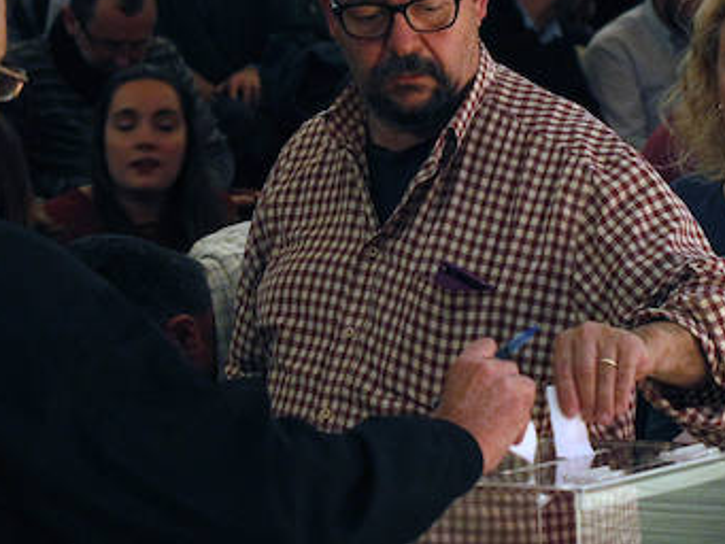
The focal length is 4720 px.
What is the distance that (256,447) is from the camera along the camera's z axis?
3889 mm

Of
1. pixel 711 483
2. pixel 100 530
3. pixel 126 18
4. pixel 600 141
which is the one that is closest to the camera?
pixel 100 530

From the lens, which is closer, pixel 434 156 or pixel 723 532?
pixel 723 532

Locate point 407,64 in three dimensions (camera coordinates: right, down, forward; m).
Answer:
(0.05, -0.24, 5.55)

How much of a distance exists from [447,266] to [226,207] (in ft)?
15.0

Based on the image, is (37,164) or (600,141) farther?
(37,164)

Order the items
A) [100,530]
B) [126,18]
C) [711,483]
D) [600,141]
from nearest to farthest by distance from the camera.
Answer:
[100,530], [711,483], [600,141], [126,18]

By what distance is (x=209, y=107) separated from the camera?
12.2 meters

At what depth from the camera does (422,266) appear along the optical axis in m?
5.52

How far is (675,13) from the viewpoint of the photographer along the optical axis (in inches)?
477

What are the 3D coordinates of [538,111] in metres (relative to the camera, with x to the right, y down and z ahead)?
(0.21, -0.19, 5.56)

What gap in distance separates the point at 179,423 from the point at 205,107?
7285 mm

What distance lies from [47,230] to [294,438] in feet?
19.1

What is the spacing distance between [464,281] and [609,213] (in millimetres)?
187

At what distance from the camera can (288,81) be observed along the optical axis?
42.0ft

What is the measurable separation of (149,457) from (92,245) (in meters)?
3.53

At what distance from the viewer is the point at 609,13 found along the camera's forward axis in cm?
1662

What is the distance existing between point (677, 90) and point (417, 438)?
3129mm

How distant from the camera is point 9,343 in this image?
3.79m

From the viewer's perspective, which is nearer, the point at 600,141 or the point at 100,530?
the point at 100,530

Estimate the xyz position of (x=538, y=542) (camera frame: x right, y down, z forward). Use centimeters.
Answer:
(17, 25, 444)

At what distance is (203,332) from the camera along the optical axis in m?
7.30

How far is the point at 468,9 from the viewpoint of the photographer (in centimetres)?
563
